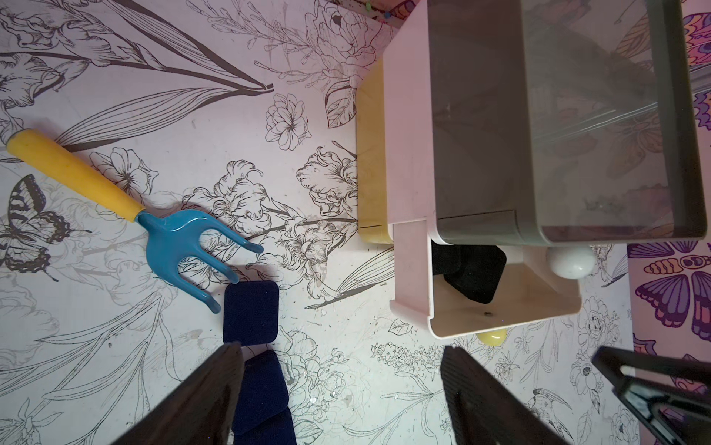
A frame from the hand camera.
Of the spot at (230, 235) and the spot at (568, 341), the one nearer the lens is the spot at (230, 235).
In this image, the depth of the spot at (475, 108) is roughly 6in.
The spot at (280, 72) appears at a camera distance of 12in.
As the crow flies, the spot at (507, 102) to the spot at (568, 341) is 21in.
